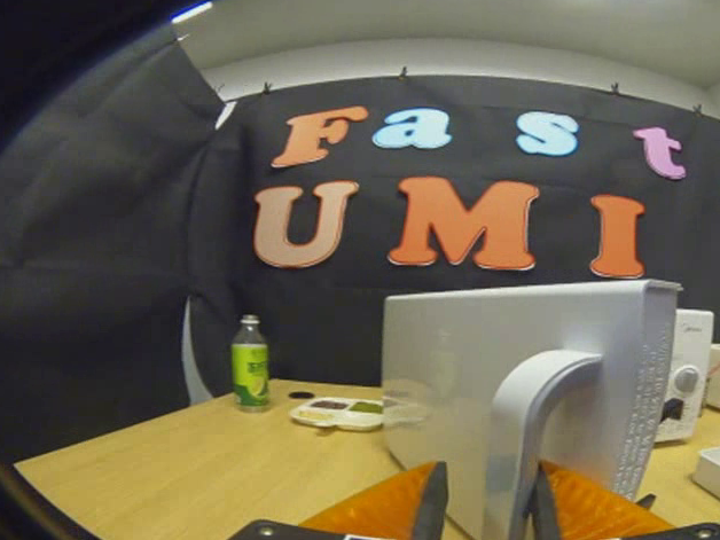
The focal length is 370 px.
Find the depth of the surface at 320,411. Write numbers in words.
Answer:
sixty-one centimetres
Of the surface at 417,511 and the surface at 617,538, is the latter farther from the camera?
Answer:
no
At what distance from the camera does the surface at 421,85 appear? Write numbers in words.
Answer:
one hundred sixteen centimetres
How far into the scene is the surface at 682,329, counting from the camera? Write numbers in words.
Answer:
thirty-one centimetres
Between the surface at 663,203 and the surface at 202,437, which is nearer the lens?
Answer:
the surface at 202,437
